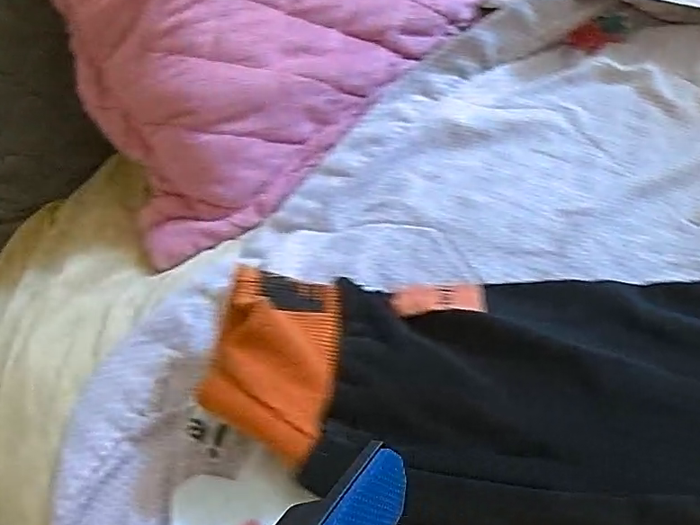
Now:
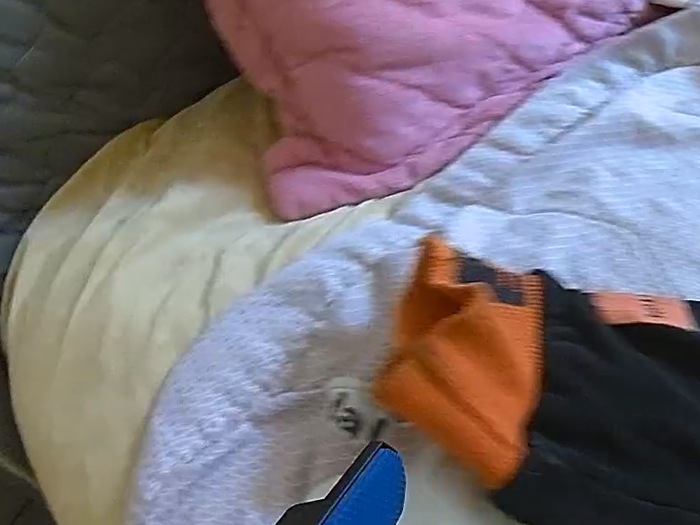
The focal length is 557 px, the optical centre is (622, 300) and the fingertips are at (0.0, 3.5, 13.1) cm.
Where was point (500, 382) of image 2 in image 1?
[291, 378]
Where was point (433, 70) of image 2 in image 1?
[263, 115]
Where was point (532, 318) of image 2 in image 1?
[330, 322]
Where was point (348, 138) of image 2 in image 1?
[199, 190]
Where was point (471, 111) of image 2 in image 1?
[306, 145]
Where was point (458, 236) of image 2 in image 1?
[279, 260]
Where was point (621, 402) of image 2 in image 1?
[406, 385]
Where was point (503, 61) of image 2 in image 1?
[330, 93]
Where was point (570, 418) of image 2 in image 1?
[361, 404]
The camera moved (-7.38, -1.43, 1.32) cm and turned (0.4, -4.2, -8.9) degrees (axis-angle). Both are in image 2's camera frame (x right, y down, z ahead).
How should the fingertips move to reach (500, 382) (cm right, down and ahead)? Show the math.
Match in image 1: (291, 378)
Lens distortion: too large to triangulate
Depth by eye ≈ 17.7 cm
Right of the camera ≈ -4.0 cm
Down from the camera ≈ 2.7 cm
Offset = (right, down, depth) - fingertips = (-4.0, 2.7, 17.7) - (0.0, 3.5, 13.1) = (-4.0, -0.8, 4.6) cm
Would the fingertips close on that exact spot? no
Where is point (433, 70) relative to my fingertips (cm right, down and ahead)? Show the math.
Match in image 1: (263, 115)
Lens distortion: too large to triangulate
Depth by eye ≈ 27.8 cm
Right of the camera ≈ -10.5 cm
Down from the camera ≈ -12.8 cm
Offset = (right, down, depth) - fingertips = (-10.5, -12.8, 27.8) - (0.0, 3.5, 13.1) = (-10.5, -16.3, 14.7) cm
Would the fingertips close on that exact spot? no
